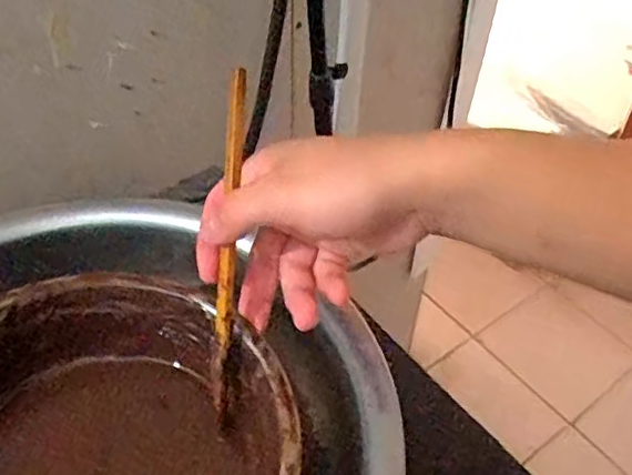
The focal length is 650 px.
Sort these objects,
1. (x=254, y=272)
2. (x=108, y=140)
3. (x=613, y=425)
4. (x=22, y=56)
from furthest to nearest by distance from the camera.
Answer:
(x=613, y=425), (x=108, y=140), (x=22, y=56), (x=254, y=272)

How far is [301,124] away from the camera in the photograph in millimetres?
735

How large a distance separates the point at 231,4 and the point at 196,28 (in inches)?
1.52

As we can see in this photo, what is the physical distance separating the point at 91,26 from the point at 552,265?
42.4cm

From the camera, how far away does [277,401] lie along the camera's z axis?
12.52 inches

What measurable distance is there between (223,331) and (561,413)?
1.43m

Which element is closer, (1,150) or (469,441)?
(469,441)

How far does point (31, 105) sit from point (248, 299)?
31.2cm

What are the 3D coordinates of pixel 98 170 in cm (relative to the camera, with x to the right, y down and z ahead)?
(-20.2, -6.2, 60.5)

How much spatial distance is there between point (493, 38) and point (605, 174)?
1513mm

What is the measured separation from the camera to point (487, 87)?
1846 millimetres

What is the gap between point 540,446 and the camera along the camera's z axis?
1.55 metres

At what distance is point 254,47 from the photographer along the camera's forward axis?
0.63m

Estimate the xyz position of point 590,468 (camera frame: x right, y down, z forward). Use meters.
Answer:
(0.629, 0.530, 1.498)

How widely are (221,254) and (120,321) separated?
3.38 inches

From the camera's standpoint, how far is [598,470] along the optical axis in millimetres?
1490

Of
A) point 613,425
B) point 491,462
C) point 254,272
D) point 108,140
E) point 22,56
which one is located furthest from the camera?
point 613,425

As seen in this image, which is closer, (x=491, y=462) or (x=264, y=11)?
(x=491, y=462)

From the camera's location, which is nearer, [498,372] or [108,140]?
[108,140]

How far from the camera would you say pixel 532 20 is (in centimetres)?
161.2

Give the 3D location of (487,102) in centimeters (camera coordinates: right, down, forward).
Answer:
(49.0, -38.5, 186.8)

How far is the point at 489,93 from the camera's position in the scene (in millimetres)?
1843

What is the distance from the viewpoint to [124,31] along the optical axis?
56.1 centimetres
